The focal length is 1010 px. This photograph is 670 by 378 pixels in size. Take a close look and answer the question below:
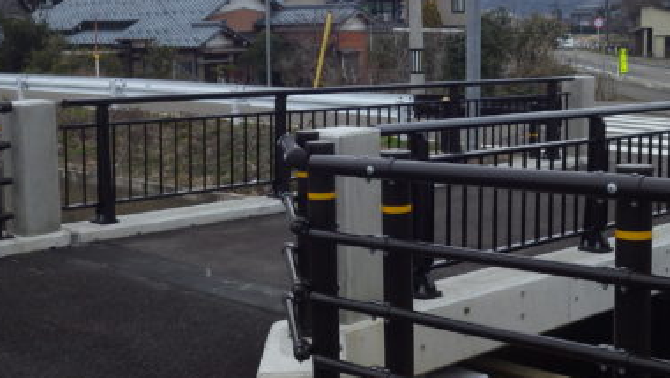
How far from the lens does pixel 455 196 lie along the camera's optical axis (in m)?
10.1

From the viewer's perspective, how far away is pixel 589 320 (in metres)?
8.44

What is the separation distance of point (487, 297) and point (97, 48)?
28.1 meters

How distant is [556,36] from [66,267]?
1027 inches

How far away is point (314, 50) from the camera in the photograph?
33.7 metres

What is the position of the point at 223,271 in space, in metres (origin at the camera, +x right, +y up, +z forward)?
(-0.80, -0.59, 7.33)

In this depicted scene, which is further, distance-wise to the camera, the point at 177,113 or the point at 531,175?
the point at 177,113

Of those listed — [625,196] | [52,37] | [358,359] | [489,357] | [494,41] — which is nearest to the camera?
[625,196]

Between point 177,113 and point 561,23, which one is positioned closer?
point 177,113

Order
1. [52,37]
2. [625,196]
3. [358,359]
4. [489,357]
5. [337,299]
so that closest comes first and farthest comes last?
[625,196], [337,299], [358,359], [489,357], [52,37]

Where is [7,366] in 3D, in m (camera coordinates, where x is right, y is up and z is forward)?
(-1.66, -0.90, 5.25)

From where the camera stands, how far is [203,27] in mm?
38081

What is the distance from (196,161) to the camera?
17745 millimetres

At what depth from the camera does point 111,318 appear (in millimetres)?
6110

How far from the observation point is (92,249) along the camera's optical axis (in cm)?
791

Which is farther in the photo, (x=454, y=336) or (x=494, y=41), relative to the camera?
(x=494, y=41)

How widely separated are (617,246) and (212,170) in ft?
46.8

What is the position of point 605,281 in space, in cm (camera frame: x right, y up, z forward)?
(85, -29, 317)

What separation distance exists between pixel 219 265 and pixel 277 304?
1.18m

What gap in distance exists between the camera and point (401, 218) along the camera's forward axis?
3956mm

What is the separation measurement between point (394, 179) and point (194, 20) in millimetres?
36336

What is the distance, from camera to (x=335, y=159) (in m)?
4.08

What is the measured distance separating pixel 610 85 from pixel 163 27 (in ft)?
56.3
